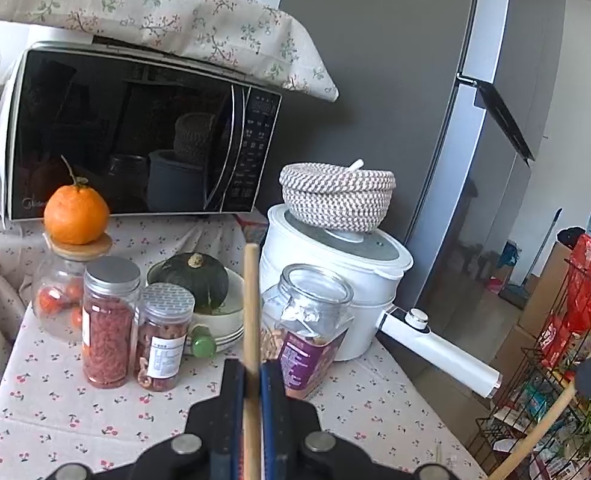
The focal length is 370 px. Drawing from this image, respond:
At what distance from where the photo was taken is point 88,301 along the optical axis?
1.040ft

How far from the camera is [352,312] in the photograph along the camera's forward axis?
0.49m

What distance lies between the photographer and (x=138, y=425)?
32.7 centimetres

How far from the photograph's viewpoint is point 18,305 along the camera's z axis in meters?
0.45

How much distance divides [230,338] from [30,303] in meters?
0.31

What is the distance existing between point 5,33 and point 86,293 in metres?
0.56

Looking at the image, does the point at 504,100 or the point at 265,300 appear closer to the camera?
the point at 265,300

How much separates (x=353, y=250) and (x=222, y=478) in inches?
18.06

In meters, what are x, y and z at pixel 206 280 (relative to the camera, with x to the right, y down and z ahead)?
(-0.116, 0.051, 0.470)

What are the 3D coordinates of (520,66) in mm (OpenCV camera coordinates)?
(511, -396, 651)

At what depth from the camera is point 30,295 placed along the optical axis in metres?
0.47

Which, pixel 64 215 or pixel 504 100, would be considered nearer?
pixel 64 215

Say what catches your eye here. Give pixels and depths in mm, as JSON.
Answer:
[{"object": "desk", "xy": [51, 417], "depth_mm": 285}]

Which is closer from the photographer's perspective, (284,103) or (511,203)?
(284,103)

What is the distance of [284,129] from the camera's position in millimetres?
893

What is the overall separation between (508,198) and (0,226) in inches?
48.66

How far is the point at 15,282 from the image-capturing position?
0.45m

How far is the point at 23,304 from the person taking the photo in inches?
18.21
